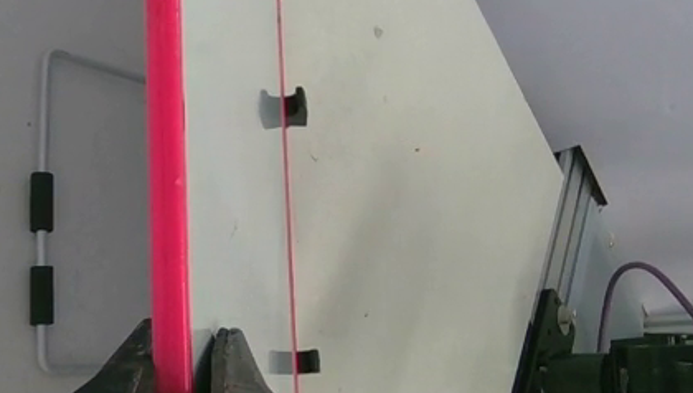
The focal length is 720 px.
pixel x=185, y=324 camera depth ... 110 mm
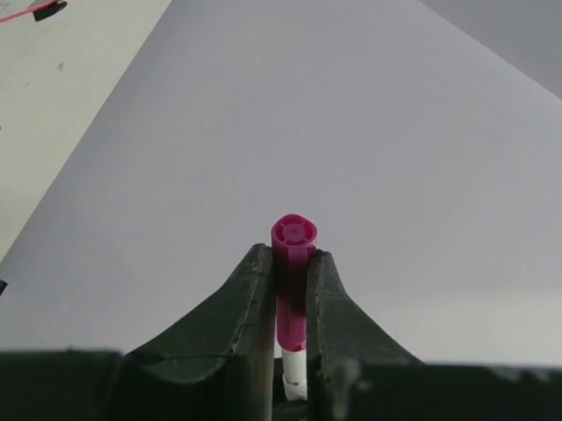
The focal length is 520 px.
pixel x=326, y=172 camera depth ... 837 mm
